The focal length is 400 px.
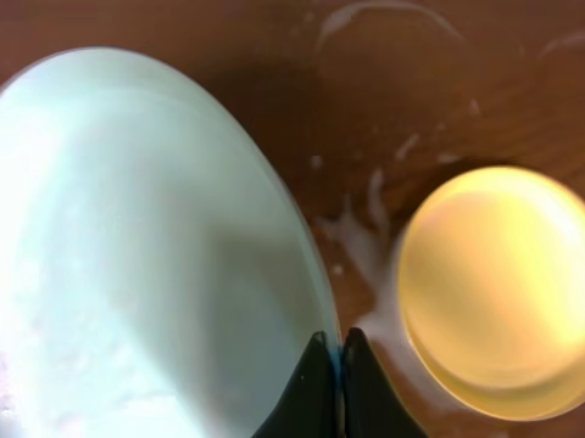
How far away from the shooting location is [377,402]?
0.06 m

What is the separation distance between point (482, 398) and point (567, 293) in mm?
112

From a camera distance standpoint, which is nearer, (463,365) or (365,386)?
(365,386)

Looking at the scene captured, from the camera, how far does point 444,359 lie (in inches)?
11.17

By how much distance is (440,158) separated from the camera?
317 millimetres

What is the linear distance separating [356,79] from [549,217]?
7.73 inches

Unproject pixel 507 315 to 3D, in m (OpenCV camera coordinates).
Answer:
(0.168, 0.076, 0.294)

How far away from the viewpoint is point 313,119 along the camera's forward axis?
0.32 m

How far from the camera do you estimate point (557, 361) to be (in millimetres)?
289

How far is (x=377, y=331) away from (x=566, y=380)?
0.15m

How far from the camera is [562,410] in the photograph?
0.919 feet

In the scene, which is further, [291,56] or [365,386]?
[291,56]

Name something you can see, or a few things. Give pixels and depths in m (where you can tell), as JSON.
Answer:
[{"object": "yellow plate", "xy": [512, 292], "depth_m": 0.298}, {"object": "faint soap ring", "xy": [382, 15]}]

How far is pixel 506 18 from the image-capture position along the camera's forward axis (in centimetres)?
35.1

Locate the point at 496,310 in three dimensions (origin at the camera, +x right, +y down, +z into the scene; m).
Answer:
(0.159, 0.072, 0.294)

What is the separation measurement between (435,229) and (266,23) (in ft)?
0.72

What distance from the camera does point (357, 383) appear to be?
6.7cm
